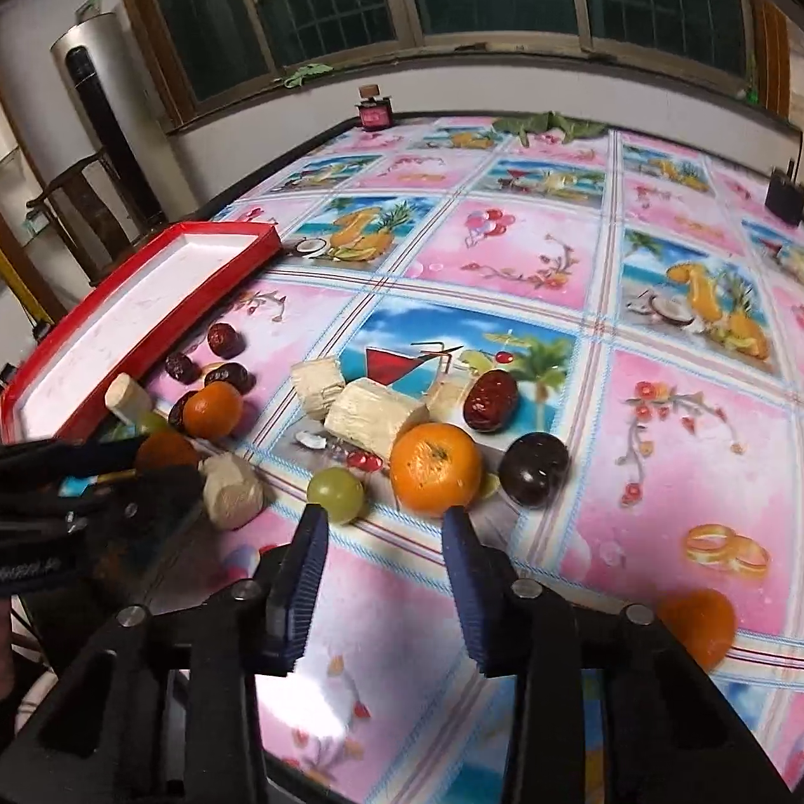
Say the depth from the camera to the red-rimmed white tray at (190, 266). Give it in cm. 35.1 cm.
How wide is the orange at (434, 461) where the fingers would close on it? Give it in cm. 3.4 cm.
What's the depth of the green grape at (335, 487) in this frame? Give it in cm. 15.0 cm.
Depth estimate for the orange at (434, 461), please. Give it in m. 0.137 m.
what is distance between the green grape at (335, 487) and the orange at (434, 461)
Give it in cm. 4.1 cm.
